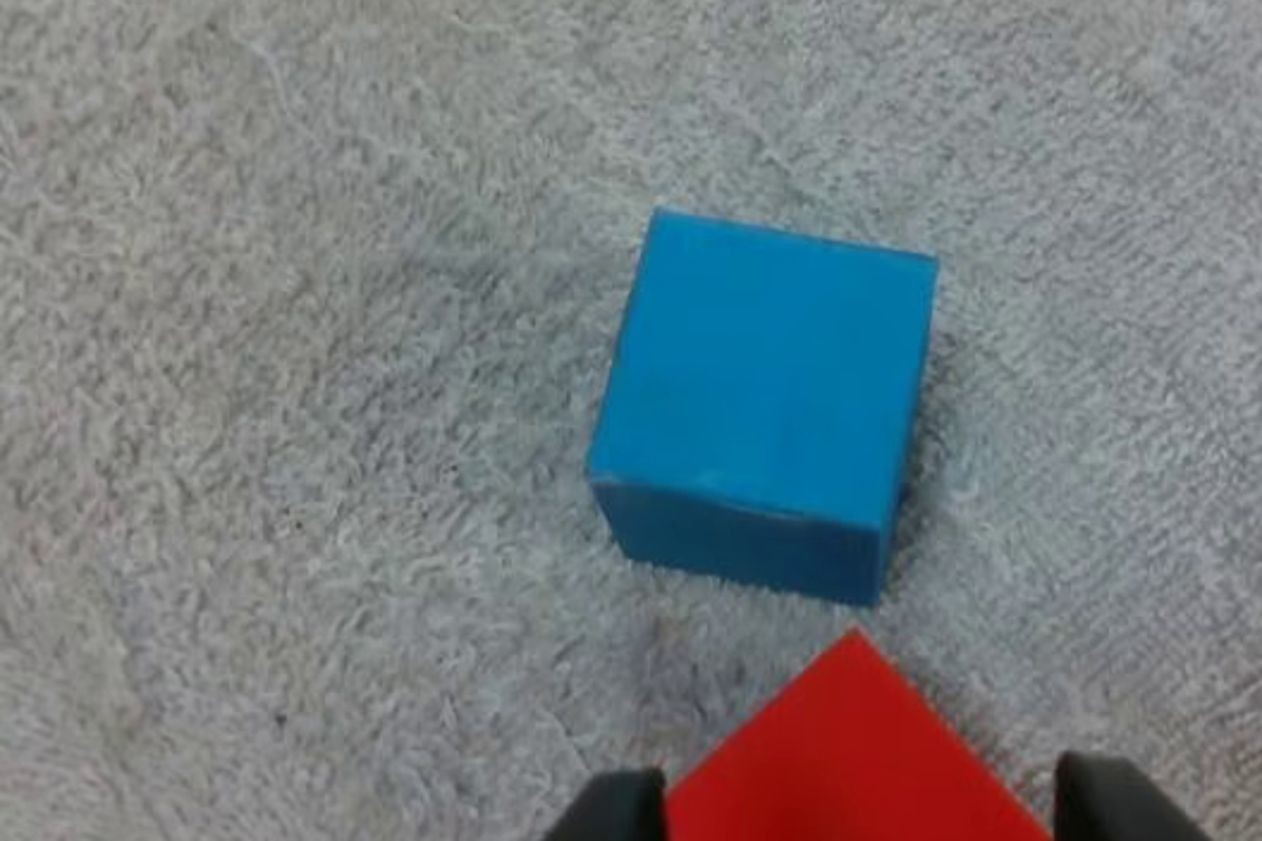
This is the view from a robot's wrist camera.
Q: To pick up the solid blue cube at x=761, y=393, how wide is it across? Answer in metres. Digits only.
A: 0.038
